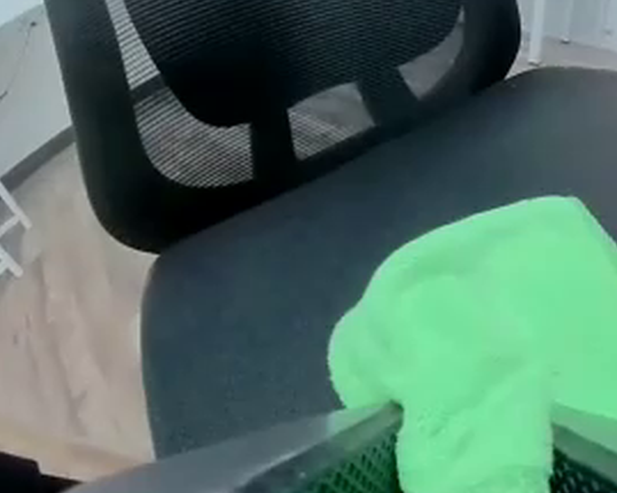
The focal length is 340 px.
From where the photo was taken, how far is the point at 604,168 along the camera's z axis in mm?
171

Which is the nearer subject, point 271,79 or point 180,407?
point 180,407

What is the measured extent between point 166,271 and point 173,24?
19.2 centimetres

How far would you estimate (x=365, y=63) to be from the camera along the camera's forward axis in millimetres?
344

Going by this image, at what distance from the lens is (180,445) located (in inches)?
5.92

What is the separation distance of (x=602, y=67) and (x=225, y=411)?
2.063 m

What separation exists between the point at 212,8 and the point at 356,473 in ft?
1.094

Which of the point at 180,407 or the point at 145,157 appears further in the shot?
the point at 145,157

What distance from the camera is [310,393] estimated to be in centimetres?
14.8

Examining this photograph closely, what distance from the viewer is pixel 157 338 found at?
212mm

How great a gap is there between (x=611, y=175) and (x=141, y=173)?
0.361 metres

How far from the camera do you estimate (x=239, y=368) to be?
0.172 metres

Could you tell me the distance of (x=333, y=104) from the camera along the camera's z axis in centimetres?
35.8

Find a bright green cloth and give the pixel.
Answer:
[512, 347]

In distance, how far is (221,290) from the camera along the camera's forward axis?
0.735 ft

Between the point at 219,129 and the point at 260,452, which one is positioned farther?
the point at 219,129

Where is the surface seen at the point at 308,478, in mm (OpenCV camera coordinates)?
(-4, 54, 77)

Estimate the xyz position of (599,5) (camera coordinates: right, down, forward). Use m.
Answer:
(1.503, -1.443, 1.244)
